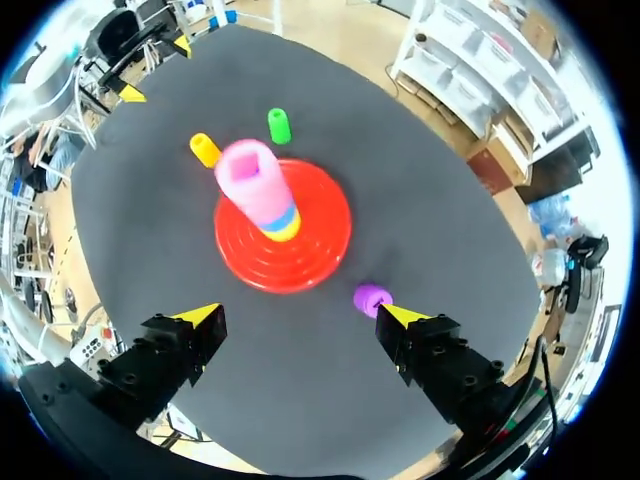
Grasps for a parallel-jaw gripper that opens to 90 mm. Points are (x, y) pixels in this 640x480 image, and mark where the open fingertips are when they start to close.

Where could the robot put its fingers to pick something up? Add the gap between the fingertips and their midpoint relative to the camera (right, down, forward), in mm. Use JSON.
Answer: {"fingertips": [[263, 132], [295, 125]], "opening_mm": 46, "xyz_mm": [-40, -148, 270]}

